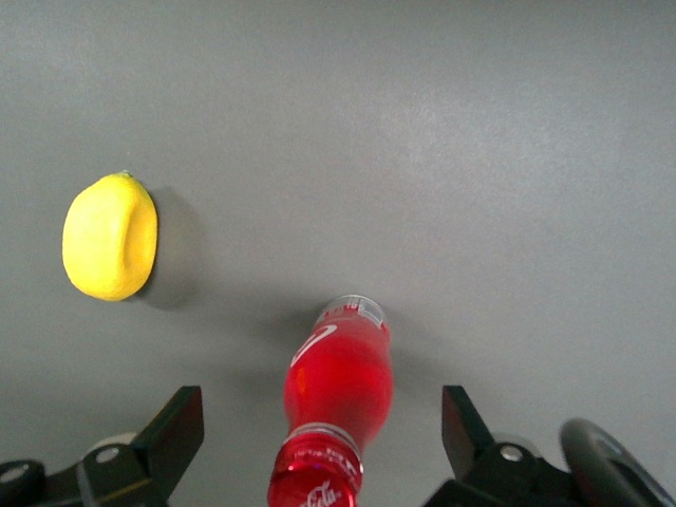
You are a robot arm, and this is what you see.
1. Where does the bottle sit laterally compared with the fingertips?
right: 0.8 centimeters
